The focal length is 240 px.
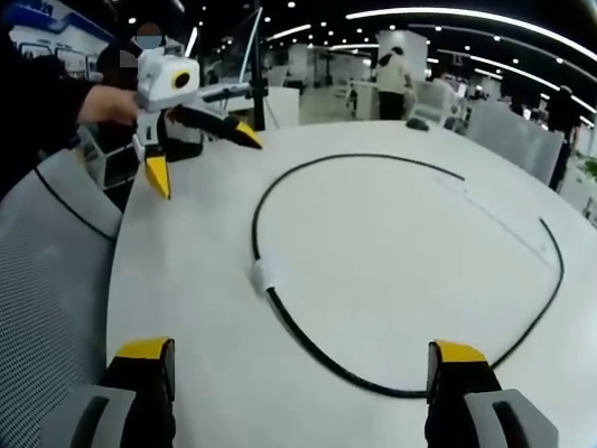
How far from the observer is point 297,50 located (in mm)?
4582

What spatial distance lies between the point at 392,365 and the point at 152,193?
446 millimetres

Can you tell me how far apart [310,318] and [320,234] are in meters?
0.12

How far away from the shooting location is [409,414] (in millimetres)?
115

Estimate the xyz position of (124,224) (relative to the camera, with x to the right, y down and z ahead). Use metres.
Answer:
(-0.274, -0.001, 0.302)

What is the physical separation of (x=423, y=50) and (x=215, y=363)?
6.26 meters

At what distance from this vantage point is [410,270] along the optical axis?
0.765 ft

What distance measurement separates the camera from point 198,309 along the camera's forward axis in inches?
7.63

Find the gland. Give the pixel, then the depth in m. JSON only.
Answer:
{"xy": [262, 276], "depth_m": 0.219}

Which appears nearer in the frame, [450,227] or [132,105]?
[132,105]

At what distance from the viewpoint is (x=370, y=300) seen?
0.20m

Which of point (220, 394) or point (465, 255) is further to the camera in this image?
point (465, 255)

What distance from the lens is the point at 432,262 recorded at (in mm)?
241

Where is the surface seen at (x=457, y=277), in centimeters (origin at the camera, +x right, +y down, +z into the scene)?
(18.1, 5.9, 22.0)

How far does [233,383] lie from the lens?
14.1cm

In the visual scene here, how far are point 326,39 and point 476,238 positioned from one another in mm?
6068

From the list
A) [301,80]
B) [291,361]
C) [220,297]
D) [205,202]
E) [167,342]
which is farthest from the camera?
[301,80]

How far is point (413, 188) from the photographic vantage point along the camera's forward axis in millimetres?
384
